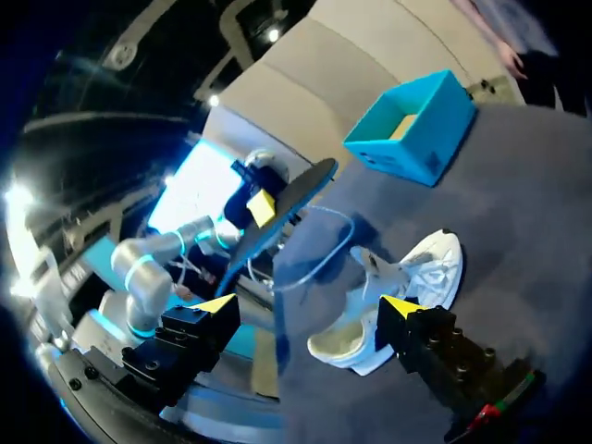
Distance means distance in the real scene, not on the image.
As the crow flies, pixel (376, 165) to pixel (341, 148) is 136 cm.
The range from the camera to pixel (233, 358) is 191 cm.
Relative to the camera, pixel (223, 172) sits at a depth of 173 cm.
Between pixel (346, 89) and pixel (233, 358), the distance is 338 cm.
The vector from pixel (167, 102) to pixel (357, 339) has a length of 535 cm.
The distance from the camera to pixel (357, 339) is 27 cm.
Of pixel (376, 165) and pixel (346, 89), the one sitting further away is pixel (346, 89).
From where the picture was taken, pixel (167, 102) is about 295 cm away.
